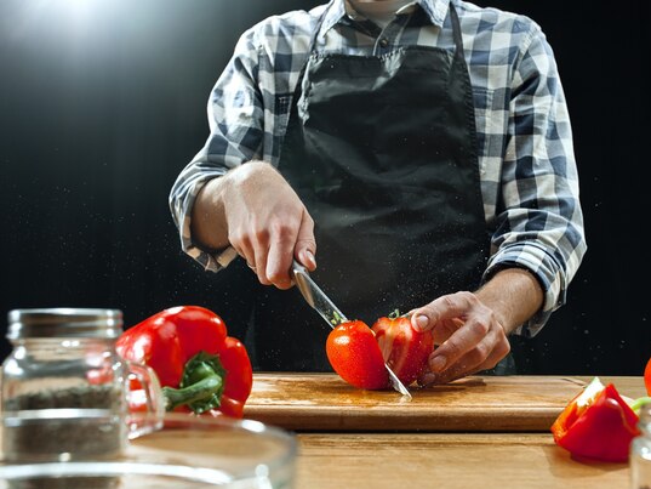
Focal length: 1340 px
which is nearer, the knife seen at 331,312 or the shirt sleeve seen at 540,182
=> knife
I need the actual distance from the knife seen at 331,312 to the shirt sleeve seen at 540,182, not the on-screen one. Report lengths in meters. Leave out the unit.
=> 0.45
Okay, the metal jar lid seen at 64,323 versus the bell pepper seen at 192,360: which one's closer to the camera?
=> metal jar lid
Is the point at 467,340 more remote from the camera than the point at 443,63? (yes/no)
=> no
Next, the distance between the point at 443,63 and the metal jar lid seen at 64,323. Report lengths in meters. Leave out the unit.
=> 1.05
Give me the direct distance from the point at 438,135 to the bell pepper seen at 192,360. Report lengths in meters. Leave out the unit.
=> 0.77
